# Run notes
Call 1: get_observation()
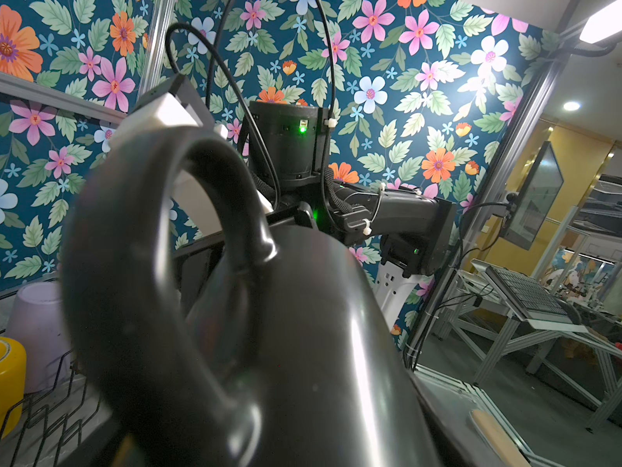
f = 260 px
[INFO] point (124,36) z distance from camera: 60.1 centimetres
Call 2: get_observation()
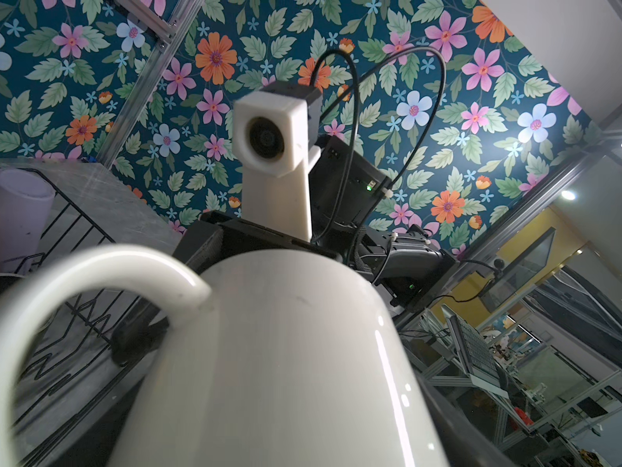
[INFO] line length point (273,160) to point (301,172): 1.8 centimetres
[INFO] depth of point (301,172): 14.6 centimetres
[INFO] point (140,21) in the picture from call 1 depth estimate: 63.1 centimetres
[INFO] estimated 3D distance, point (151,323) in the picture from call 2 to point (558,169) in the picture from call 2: 97.0 centimetres
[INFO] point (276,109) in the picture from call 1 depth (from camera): 20.3 centimetres
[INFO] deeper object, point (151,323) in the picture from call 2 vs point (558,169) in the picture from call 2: Point (558,169) in the picture from call 2
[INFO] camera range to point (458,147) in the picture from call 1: 76.1 centimetres
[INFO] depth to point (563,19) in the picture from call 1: 77.6 centimetres
